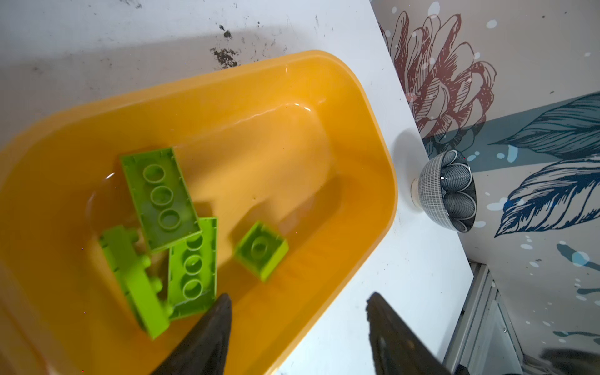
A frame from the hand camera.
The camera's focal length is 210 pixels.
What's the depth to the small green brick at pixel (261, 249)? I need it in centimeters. The depth is 18.1 centimeters.
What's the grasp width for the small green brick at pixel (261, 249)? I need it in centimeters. My estimate is 3.7 centimeters.
